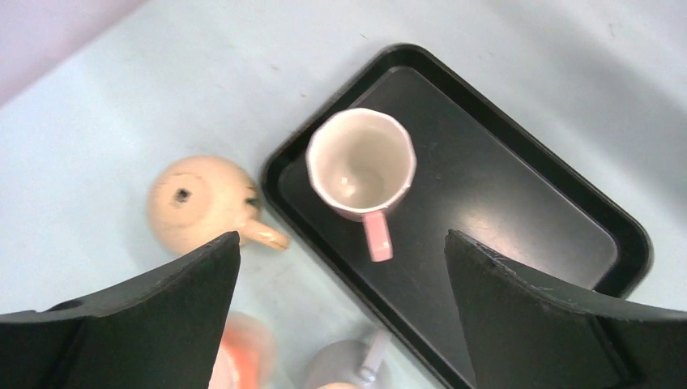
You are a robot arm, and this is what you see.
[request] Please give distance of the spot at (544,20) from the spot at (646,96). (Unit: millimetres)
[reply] 140 mm
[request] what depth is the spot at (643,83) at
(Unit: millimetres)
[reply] 384 mm
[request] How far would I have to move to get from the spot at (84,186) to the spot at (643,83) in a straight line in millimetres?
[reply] 648 mm
